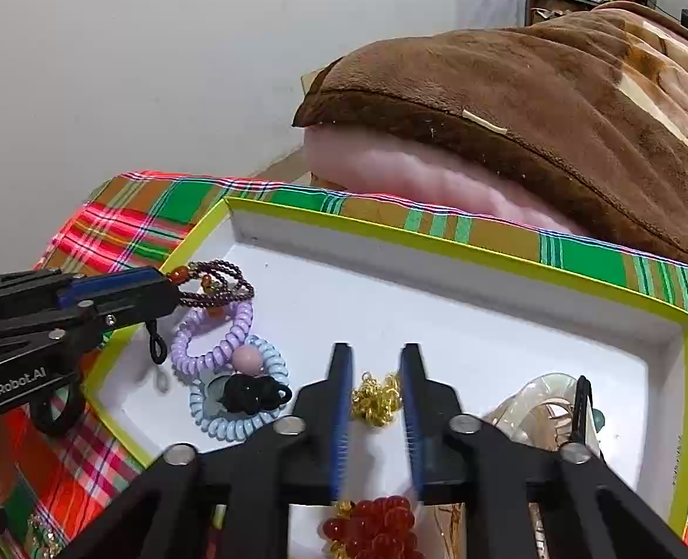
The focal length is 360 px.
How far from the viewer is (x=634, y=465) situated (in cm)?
10.7

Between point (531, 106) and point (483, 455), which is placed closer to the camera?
point (483, 455)

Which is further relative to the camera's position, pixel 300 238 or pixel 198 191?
pixel 198 191

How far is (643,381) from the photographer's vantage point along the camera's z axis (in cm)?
12.7

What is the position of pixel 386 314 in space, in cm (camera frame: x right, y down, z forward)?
(2.2, 1.8, 18.4)

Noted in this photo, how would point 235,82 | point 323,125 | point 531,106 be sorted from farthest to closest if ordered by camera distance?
point 235,82 > point 323,125 > point 531,106

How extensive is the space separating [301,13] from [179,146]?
496 mm

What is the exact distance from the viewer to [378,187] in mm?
303

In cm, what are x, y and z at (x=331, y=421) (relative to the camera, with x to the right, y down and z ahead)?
(-0.3, 3.3, 8.0)

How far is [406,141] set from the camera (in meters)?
0.283

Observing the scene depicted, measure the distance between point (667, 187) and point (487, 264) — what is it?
0.281 m

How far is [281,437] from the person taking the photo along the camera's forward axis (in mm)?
72

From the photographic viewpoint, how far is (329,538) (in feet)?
0.397

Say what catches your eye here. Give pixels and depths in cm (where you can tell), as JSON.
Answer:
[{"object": "orange stone", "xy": [207, 281], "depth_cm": 19.5}, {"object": "black clip", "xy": [581, 411], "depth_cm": 9.1}, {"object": "black tie", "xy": [251, 392]}]

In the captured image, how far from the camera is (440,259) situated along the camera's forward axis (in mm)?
172

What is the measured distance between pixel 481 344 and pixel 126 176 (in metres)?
0.387

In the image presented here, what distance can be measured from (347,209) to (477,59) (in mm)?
228

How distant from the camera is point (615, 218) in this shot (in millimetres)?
212
